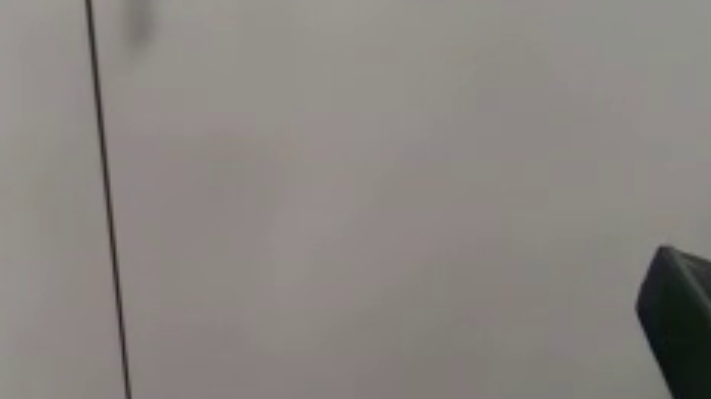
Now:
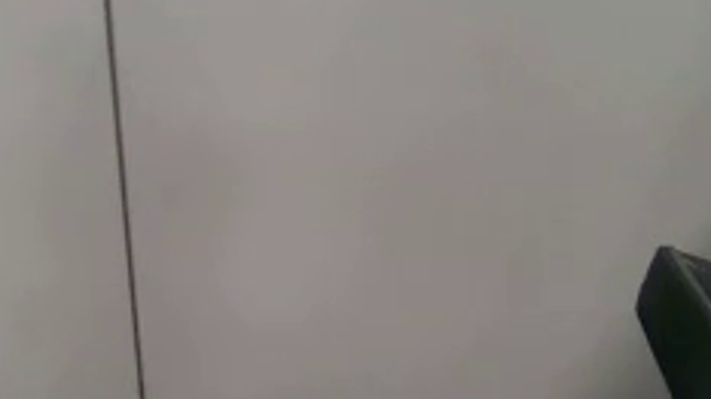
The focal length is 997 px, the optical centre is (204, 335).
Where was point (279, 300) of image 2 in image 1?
[286, 380]
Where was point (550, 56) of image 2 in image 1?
[593, 127]
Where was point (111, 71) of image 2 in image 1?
[100, 146]
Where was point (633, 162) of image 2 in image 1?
[680, 238]
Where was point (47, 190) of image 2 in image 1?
[30, 271]
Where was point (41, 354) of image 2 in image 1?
out of view
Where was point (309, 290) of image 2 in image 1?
[320, 371]
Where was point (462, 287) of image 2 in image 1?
[487, 367]
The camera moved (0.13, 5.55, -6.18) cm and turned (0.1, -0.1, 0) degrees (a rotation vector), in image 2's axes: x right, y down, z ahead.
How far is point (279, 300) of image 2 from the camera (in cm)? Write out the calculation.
Match in image 1: (286, 380)
Lens distortion: small
Corrected for the turn = (286, 380) rotated by (-0.1, 0.1, 0) degrees = (288, 382)
Parallax in y = 382 - 300 = 82 px
Pixels from centre = 382 - 335 = 47 px
Depth = (focal length * move down - pixels from centre * move ahead) / parallax = (997 * 5.55 - 47 * (-6.18)) / 82 = (5533.35 - (-290.46)) / 82 = 5823.81 / 82 = 71.0 cm
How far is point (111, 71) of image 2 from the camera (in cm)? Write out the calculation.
Match in image 1: (100, 146)
Lens distortion: small
Corrected for the turn = (100, 146) rotated by (-0.1, 0.1, 0) degrees = (102, 148)
Parallax in y = 148 - 71 = 77 px
Pixels from centre = 148 - 335 = -187 px
Depth = (focal length * move down - pixels from centre * move ahead) / parallax = (997 * 5.55 - (-187) * (-6.18)) / 77 = (5533.35 - 1155.66) / 77 = 4377.69 / 77 = 56.9 cm
